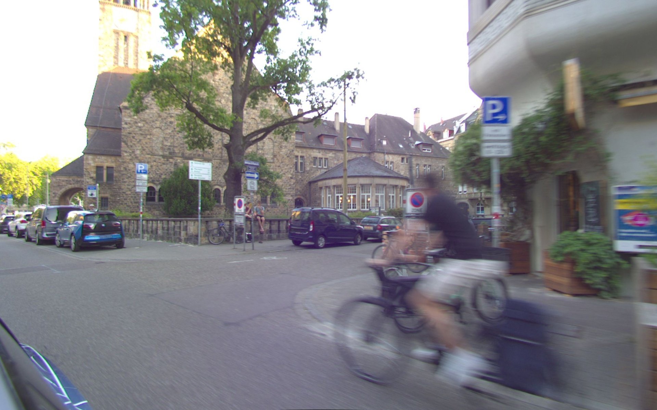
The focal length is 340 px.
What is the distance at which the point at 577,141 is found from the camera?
6027mm

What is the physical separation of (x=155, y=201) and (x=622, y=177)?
1294 inches

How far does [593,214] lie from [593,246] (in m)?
2.53

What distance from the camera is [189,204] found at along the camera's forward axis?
32.1m

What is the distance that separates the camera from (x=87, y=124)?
120 feet

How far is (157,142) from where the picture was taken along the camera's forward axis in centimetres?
3144

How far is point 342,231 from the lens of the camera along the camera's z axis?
16177mm

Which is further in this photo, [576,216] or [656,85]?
[576,216]

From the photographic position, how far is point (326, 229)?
50.5 feet

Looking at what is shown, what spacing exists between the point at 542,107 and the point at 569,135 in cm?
66

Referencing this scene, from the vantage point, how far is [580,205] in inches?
300

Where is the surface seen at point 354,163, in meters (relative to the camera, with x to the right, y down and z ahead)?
(3.34, -4.20, 36.82)

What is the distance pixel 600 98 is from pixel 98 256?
47.3 ft

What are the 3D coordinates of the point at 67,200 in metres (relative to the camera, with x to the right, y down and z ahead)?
(-39.77, -0.46, 53.05)

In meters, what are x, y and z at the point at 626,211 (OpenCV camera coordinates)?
(11.23, 0.27, 12.66)

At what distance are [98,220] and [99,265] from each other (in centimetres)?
428

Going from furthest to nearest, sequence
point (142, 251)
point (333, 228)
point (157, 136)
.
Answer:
point (157, 136)
point (333, 228)
point (142, 251)

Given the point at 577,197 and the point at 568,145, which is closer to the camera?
the point at 568,145

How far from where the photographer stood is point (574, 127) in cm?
589

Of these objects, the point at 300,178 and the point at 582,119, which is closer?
the point at 582,119

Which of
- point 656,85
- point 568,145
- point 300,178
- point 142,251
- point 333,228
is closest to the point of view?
point 656,85

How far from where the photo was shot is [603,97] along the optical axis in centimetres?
570

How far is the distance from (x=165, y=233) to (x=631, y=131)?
1667cm
